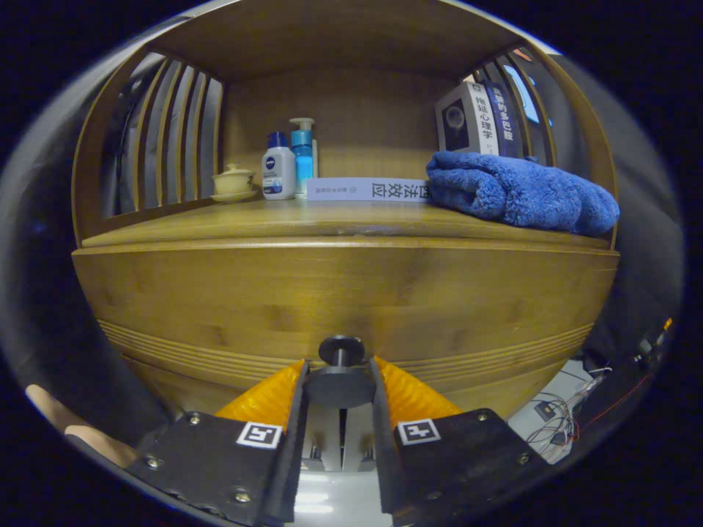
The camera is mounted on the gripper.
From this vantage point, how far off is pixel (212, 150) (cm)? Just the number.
38.1
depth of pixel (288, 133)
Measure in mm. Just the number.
407
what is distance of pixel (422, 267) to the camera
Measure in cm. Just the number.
11.8
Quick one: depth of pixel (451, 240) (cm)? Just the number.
12.2
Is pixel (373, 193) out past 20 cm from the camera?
yes
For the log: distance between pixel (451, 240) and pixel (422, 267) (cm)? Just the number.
2.5
